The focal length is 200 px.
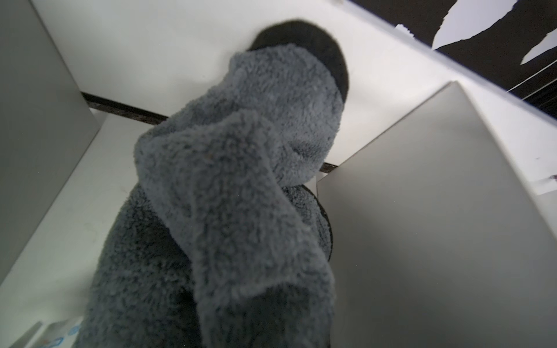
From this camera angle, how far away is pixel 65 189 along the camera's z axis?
0.111 metres

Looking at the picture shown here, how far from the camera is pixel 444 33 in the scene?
296mm

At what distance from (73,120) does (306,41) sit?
127 millimetres

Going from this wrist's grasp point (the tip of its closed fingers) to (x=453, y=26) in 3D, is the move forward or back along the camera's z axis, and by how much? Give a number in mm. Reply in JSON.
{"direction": "forward", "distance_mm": 192}

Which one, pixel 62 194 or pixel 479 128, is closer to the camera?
pixel 479 128

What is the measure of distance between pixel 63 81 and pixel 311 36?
4.69 inches

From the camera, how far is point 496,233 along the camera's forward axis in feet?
0.230

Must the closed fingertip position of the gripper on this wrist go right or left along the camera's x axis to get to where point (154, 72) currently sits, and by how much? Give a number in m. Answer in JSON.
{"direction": "left", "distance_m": 0.065}

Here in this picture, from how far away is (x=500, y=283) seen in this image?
6.7 centimetres

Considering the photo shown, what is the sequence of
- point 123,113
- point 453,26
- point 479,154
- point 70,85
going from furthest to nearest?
point 453,26
point 123,113
point 70,85
point 479,154

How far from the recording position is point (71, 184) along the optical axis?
0.113 m

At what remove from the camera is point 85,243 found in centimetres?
10.7

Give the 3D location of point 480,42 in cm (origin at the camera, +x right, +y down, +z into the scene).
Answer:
(32.2, -19.8, 30.5)

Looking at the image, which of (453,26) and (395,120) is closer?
(395,120)

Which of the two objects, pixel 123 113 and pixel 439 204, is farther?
pixel 123 113

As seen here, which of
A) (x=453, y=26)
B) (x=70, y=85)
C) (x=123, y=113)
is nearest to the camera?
(x=70, y=85)

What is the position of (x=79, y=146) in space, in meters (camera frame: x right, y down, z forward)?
(-0.115, -0.018, 0.114)

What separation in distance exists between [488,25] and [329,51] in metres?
0.393

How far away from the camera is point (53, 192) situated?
105 mm

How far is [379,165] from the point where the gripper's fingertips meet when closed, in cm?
8.6

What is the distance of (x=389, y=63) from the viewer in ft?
0.281

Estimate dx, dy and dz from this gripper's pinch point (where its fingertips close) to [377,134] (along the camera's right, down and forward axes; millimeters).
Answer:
(58, -76, 26)

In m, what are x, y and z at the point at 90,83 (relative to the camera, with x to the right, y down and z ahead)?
(-0.100, -0.048, 0.105)

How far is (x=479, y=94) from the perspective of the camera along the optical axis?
0.095 m

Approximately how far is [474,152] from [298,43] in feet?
0.270

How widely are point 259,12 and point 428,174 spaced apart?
0.099 metres

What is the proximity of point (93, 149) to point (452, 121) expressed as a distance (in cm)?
19.7
